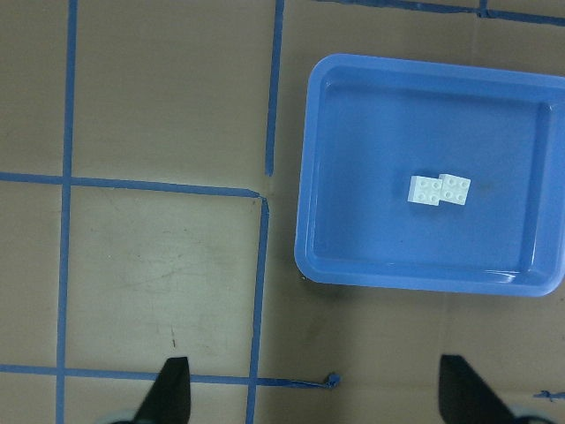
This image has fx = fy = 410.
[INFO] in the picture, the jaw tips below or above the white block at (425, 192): below
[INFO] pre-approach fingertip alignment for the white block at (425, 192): 15.4 centimetres to the right / 4.5 centimetres up
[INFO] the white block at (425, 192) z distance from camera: 49.4 centimetres
